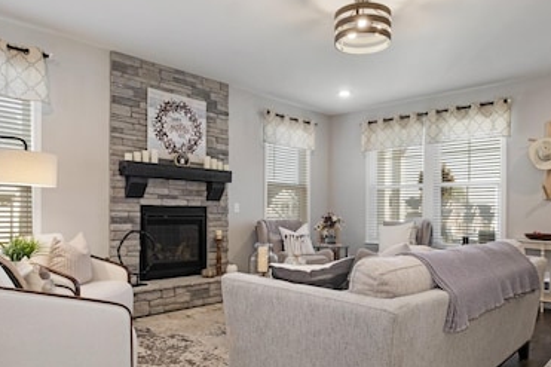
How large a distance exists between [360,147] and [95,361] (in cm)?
531

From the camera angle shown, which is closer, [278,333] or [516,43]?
[278,333]

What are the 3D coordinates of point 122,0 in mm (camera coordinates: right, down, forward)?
(-1195, -1429, 3541)

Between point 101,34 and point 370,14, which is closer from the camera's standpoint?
point 370,14

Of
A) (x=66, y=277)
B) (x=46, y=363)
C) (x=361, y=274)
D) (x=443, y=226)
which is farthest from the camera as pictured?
(x=443, y=226)

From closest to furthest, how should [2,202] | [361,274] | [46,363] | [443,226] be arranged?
[361,274], [46,363], [2,202], [443,226]

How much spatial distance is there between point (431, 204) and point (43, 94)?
15.7ft

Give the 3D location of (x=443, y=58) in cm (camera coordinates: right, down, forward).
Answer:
(179, -131, 448)

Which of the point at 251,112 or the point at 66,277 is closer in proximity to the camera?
the point at 66,277

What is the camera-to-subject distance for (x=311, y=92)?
5959 mm

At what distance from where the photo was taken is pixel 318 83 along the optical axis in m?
5.54

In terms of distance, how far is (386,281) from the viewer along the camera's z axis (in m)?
1.61

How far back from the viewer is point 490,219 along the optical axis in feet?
17.2

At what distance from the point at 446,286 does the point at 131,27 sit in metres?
3.56

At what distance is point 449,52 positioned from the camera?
431 centimetres

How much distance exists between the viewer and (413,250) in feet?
6.68

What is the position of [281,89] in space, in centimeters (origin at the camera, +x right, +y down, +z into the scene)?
(10, -126, 589)

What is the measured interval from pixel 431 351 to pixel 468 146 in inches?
176

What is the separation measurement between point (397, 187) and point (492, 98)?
175cm

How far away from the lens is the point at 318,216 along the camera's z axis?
6892mm

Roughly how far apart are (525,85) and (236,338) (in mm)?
4805

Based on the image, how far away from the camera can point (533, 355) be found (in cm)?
309

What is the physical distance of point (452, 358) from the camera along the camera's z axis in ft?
6.15
